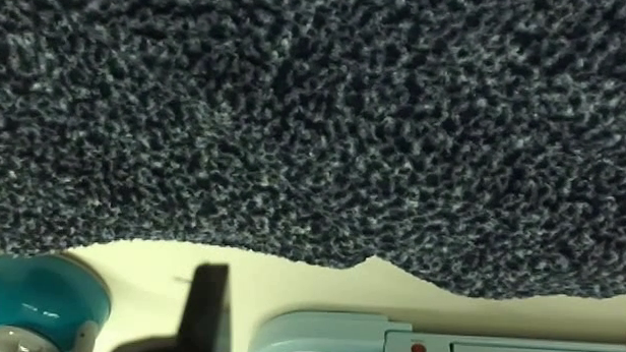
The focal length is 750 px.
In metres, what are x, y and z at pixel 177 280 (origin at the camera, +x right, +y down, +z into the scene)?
(-0.126, 0.097, 0.686)

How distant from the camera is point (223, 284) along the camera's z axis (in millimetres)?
141

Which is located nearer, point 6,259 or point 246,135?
point 246,135

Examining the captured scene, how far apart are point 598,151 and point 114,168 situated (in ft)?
1.017

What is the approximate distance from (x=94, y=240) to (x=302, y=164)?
195mm

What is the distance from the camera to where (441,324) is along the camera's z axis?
0.698m

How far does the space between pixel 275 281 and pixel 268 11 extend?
32.3cm

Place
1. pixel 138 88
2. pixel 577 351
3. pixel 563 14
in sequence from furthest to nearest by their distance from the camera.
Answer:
1. pixel 577 351
2. pixel 138 88
3. pixel 563 14

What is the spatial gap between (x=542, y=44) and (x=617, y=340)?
1.315 ft

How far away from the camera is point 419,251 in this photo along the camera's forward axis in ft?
1.660

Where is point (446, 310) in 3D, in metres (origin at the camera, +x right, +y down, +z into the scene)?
(0.122, 0.124, 0.687)

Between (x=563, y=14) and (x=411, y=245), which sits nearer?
(x=563, y=14)

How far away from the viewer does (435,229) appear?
19.37 inches

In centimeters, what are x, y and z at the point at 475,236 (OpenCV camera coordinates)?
(10.6, 4.0, 49.3)

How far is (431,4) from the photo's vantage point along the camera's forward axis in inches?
15.49

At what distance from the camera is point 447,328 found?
2.304ft

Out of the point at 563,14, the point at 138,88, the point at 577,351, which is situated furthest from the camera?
the point at 577,351

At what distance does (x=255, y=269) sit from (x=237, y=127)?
0.752ft

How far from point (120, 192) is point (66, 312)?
195mm

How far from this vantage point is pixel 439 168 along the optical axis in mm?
457

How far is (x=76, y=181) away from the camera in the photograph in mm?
512

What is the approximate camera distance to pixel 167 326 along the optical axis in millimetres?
734

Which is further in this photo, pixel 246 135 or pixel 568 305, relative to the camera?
pixel 568 305
